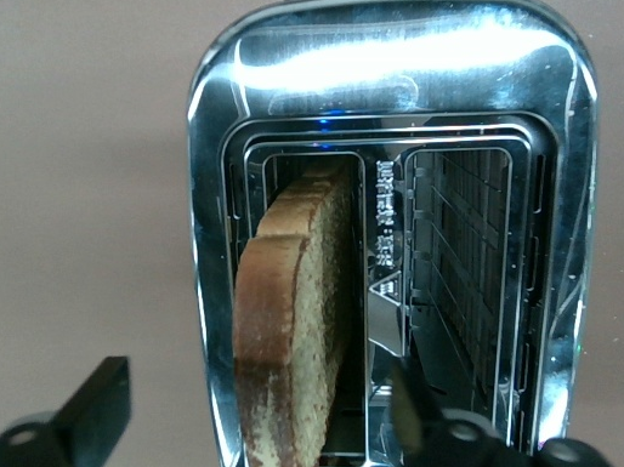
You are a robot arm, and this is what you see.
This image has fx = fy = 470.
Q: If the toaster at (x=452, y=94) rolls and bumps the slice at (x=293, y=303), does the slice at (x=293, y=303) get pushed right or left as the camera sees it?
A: left
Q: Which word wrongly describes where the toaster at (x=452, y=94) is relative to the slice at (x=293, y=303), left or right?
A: left
